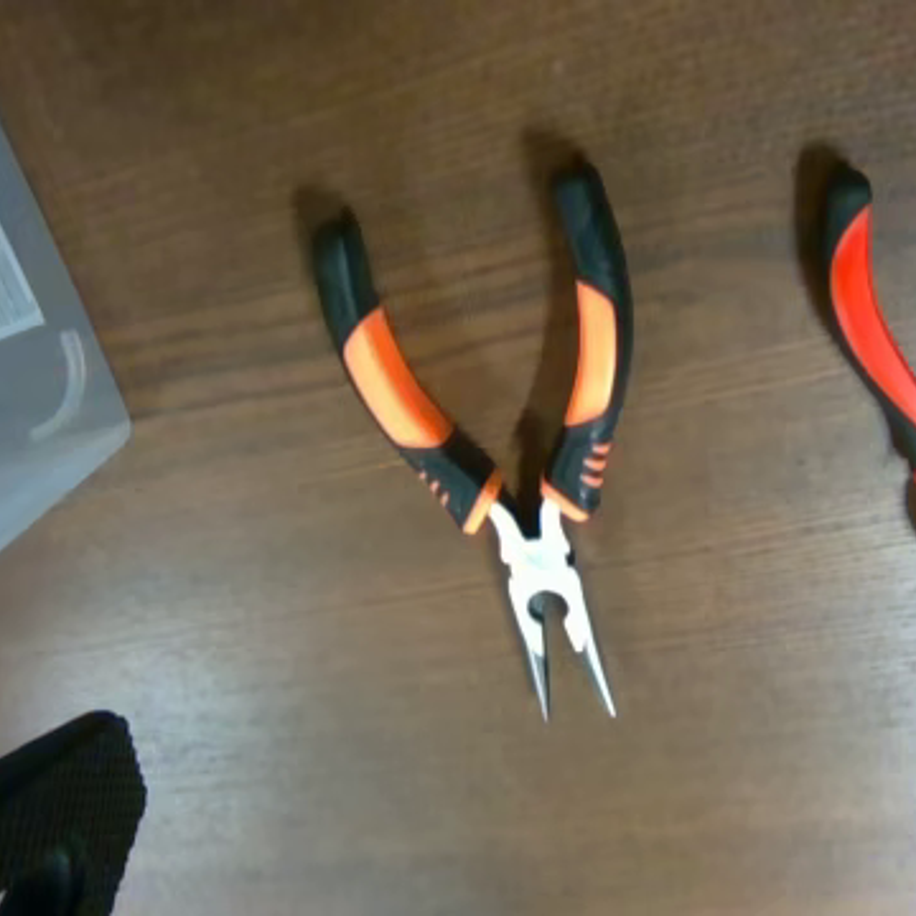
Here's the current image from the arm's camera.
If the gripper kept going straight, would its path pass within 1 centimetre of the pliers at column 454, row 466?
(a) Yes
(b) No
b
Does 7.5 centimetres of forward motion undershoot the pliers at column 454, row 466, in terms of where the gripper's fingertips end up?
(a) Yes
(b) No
a
